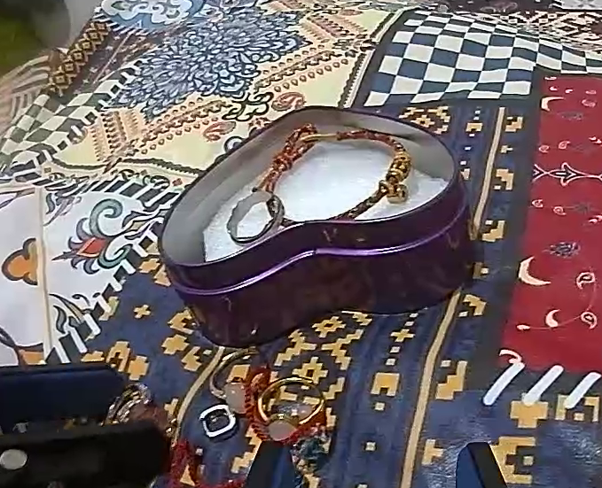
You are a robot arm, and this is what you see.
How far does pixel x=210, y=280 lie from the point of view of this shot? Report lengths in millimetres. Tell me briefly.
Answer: The camera is separated from pixel x=210, y=280 by 160 millimeters.
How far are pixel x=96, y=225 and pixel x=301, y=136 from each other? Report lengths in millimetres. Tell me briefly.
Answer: The estimated distance from pixel x=301, y=136 to pixel x=96, y=225 is 109 millimeters.
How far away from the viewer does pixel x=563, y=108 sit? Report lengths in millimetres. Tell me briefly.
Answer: Along the camera's viewing axis, pixel x=563, y=108 is 226 millimeters out.
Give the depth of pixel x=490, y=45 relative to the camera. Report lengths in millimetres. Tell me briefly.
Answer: The range from the camera to pixel x=490, y=45 is 296 millimeters.
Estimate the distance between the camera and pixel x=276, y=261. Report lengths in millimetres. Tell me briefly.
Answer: The camera depth at pixel x=276, y=261 is 160 millimeters.
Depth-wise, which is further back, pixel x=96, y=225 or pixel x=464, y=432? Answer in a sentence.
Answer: From the camera's viewpoint, the farther of pixel x=96, y=225 and pixel x=464, y=432 is pixel x=96, y=225.
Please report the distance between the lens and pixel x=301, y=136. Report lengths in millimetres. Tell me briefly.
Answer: From the lens, pixel x=301, y=136 is about 225 millimeters away.
